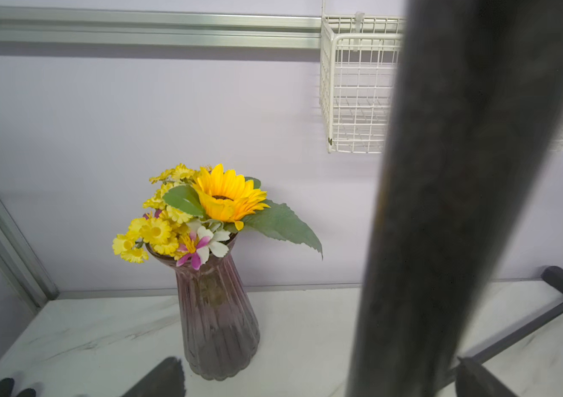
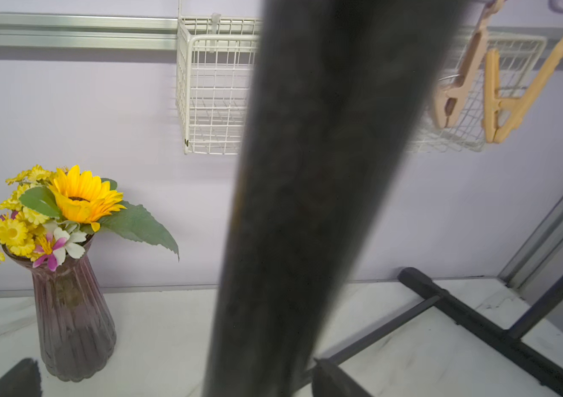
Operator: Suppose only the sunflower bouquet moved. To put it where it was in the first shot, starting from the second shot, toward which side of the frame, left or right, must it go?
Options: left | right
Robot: right
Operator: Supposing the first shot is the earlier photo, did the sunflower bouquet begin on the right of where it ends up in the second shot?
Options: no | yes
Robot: yes
